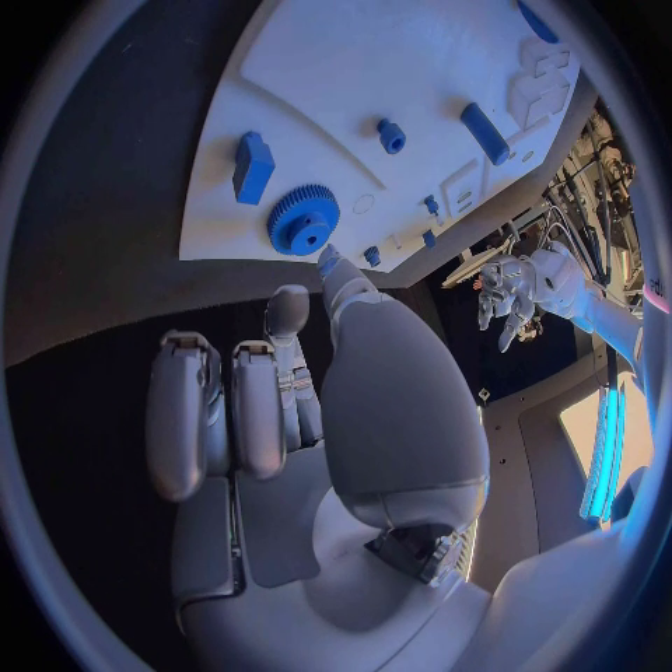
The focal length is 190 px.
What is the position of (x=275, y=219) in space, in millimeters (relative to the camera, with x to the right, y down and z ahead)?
(-40, -67, 121)

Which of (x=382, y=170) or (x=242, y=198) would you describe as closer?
(x=242, y=198)

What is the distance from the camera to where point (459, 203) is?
209mm

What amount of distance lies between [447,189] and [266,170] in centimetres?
20.8

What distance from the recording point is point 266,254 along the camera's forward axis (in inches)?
6.63

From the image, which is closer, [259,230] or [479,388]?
[259,230]

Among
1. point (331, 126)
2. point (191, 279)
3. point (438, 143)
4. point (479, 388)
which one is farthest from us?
point (479, 388)

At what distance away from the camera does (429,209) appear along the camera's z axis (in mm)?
193

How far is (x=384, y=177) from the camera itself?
12.9 cm

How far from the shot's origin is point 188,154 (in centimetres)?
6.6

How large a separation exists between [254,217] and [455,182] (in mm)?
216

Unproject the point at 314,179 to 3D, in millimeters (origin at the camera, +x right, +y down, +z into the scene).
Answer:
(-12, -88, 115)

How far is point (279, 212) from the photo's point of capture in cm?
11.9

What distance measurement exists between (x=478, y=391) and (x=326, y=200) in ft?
11.134

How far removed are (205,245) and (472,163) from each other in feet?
0.893

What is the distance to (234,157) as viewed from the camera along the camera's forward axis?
3.05 inches

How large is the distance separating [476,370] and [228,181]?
134.76 inches

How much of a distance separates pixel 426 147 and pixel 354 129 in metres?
0.075

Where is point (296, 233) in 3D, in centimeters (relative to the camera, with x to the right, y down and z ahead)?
(-2.5, -5.9, 12.7)

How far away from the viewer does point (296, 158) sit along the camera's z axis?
95 mm

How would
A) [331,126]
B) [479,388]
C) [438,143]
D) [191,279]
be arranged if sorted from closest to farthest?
[331,126], [438,143], [191,279], [479,388]

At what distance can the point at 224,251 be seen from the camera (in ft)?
0.451

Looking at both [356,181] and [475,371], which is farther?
[475,371]
